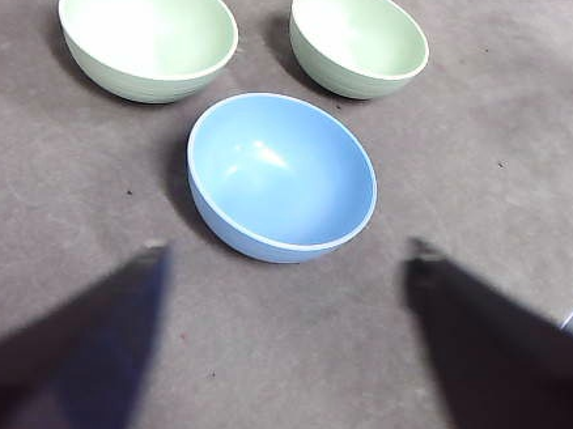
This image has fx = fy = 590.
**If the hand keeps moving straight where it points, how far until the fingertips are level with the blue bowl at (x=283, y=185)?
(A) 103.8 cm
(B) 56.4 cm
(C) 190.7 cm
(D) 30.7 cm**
(D) 30.7 cm

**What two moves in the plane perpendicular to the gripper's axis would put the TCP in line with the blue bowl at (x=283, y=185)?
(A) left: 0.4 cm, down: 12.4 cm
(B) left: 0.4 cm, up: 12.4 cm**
(A) left: 0.4 cm, down: 12.4 cm

